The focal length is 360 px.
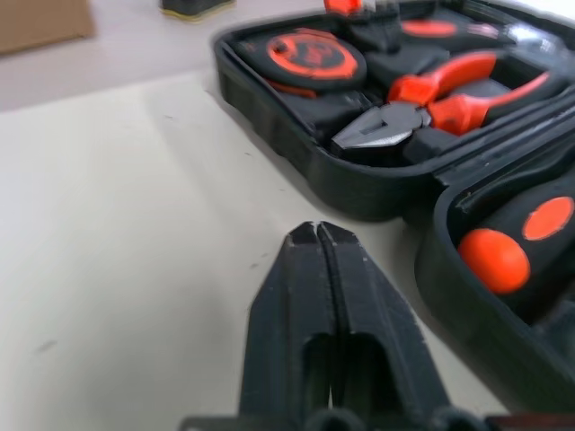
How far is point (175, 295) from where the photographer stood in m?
0.121

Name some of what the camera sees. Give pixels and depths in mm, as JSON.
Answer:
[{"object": "pliers", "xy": [432, 112], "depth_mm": 165}, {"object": "tape measure", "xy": [301, 56], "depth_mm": 189}]

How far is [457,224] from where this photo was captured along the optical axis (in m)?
0.125

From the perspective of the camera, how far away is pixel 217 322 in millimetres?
115

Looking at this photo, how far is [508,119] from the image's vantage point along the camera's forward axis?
161 mm

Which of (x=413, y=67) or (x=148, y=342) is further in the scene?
(x=413, y=67)

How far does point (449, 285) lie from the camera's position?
0.360ft

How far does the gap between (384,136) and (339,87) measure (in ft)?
0.142

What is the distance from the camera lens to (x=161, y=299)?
11.9 centimetres

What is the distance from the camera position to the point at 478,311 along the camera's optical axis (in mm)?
102

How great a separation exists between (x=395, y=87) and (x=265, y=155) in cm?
7.7

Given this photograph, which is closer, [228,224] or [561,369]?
[561,369]

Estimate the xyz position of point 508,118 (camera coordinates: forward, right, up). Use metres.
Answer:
(0.162, 0.102, 0.046)

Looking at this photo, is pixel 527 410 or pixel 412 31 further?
pixel 412 31

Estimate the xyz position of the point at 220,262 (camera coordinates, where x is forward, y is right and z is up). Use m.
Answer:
(0.131, -0.025, -0.017)

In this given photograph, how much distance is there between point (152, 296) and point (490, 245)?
113 mm

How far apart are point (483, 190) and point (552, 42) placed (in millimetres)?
191

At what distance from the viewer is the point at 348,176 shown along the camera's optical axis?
133 millimetres
